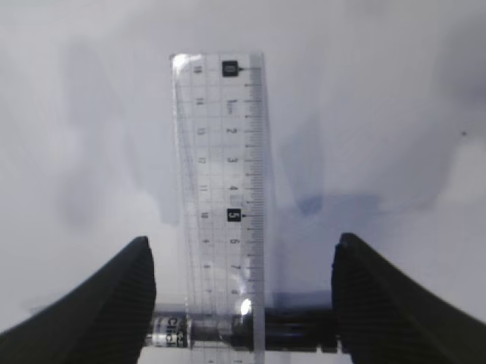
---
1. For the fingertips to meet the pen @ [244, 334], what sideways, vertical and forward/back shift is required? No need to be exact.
right 0 inches, down 2 inches and forward 0 inches
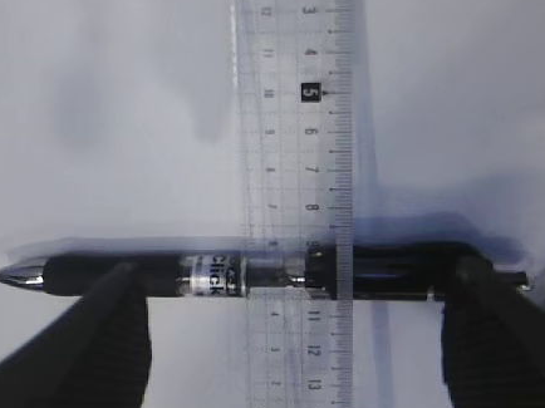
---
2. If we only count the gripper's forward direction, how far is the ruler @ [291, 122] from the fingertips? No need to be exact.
2 inches
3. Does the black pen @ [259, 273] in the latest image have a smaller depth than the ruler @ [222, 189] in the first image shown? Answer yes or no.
no
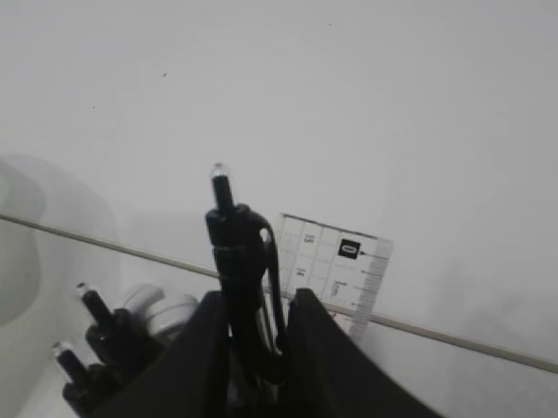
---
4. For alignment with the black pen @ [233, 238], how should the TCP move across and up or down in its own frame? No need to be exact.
left 0 inches and up 1 inch
